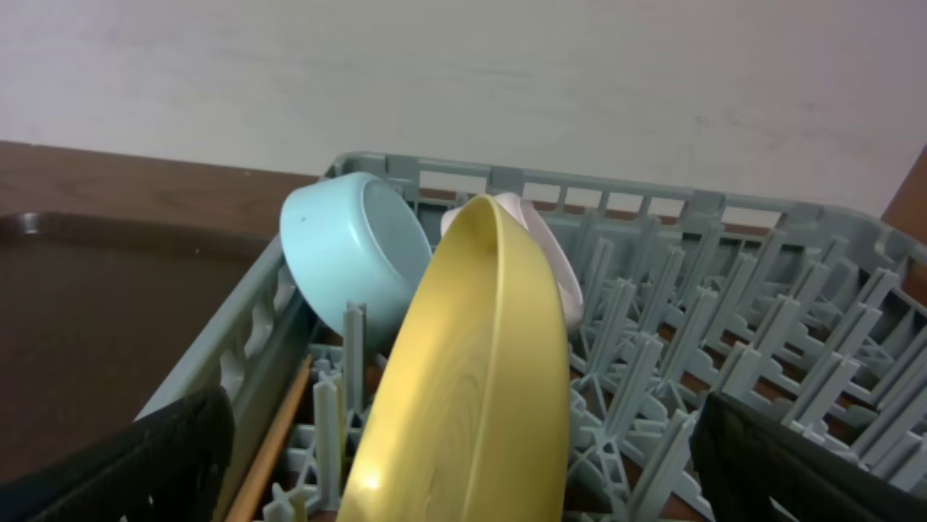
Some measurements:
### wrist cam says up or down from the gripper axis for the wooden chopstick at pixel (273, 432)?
down

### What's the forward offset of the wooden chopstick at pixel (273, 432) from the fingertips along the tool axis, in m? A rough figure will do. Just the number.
0.12

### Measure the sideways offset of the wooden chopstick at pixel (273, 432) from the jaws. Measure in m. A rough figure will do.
0.10 left

